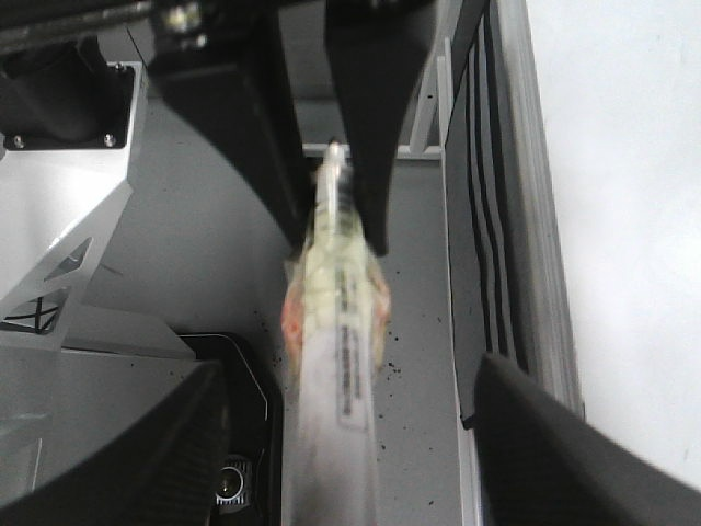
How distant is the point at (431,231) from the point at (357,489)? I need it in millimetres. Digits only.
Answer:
1116
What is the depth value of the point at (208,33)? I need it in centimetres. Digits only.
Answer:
10.5
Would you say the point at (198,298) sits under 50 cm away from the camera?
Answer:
nope
